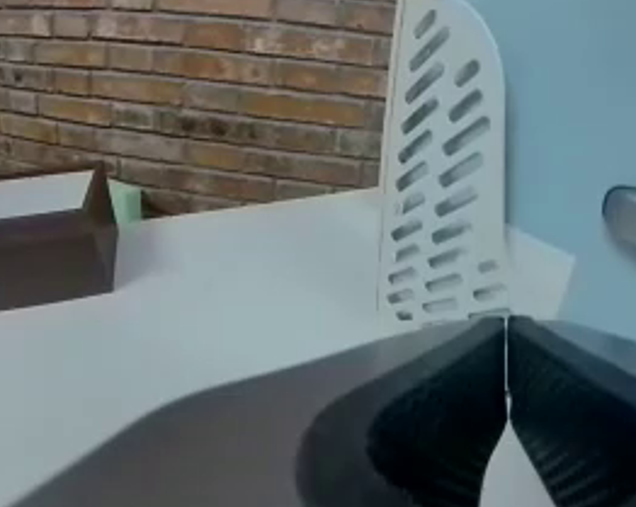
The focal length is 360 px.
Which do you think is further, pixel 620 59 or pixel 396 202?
pixel 396 202

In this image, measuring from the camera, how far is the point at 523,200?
0.20m

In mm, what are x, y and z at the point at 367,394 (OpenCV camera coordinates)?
(9, 29, 78)

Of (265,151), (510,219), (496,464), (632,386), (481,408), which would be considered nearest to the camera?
(632,386)

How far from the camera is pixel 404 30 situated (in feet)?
0.67

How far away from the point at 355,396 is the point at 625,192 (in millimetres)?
154

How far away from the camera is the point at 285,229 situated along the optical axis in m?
0.52

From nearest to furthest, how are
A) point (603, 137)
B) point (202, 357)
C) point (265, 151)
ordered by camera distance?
point (603, 137) → point (202, 357) → point (265, 151)

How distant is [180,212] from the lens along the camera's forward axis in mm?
861

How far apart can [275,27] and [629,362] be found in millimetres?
688

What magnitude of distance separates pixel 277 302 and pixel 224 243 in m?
0.12

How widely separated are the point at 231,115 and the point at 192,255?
34.3cm

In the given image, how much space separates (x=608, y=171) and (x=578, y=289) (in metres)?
0.07

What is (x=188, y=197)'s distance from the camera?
32.91 inches

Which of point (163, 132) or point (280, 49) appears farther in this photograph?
point (163, 132)

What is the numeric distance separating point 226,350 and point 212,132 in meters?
0.50

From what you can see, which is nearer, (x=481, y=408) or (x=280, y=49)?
(x=481, y=408)

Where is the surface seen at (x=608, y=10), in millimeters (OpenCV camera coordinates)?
(134, -117, 112)

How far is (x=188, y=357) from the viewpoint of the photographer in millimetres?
360

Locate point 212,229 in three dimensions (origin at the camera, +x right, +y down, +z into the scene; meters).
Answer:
(-0.138, -0.028, 0.524)

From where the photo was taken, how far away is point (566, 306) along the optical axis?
0.620 ft

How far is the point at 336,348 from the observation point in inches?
14.27

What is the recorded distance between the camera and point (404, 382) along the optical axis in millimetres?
81
